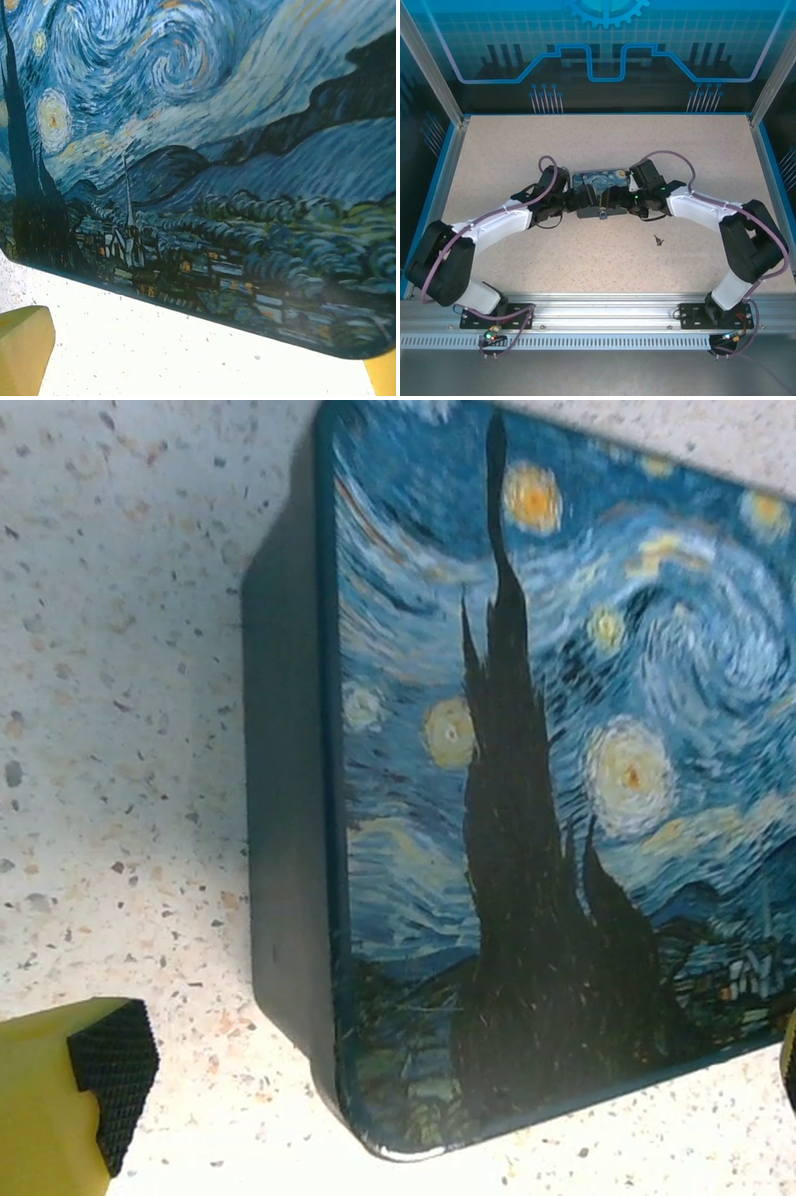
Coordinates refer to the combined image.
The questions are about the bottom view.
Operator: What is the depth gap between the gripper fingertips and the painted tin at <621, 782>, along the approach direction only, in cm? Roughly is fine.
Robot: Roughly 5 centimeters ahead of the tips.
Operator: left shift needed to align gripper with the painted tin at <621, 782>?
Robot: no
